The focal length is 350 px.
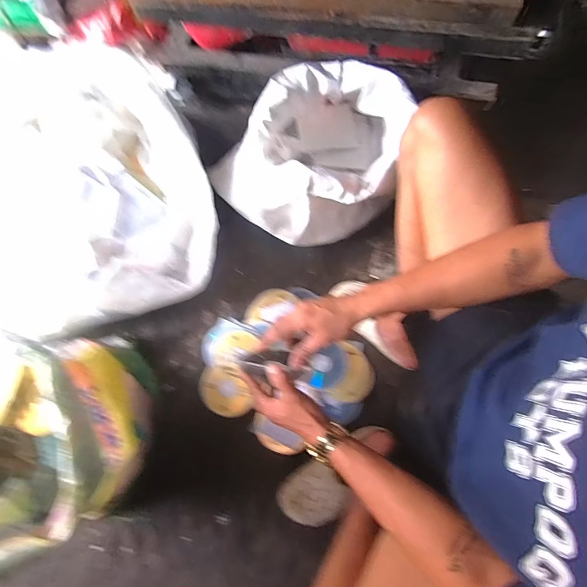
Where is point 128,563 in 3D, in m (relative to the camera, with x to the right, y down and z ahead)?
(-0.339, 0.555, 0.721)

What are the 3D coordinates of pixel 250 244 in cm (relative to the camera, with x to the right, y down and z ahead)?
(-10.7, -12.1, 86.6)

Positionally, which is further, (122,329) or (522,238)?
(122,329)

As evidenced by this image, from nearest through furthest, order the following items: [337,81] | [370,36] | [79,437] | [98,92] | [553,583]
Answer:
1. [553,583]
2. [79,437]
3. [370,36]
4. [337,81]
5. [98,92]

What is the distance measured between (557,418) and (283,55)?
0.867m

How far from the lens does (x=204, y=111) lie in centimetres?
96.0

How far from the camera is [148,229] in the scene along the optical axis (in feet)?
2.361

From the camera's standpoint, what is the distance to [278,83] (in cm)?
68.8

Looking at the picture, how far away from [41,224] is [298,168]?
56.3cm

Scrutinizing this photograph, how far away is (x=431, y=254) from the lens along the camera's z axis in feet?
1.769

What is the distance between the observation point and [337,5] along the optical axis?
0.615 metres

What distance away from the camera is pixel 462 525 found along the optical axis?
1.285 feet

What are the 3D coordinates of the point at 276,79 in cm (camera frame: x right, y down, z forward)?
(-3.3, -42.4, 69.5)

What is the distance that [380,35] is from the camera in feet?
2.110

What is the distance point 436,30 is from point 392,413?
737mm

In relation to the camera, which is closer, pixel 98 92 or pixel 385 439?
pixel 385 439

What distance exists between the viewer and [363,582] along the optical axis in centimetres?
47.3

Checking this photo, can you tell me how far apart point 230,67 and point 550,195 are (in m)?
0.862

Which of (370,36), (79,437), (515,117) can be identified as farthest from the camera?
(515,117)

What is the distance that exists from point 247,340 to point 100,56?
0.726 metres

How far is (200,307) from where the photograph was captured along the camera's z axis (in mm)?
863

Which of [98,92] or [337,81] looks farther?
[98,92]

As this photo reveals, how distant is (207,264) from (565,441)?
0.593m
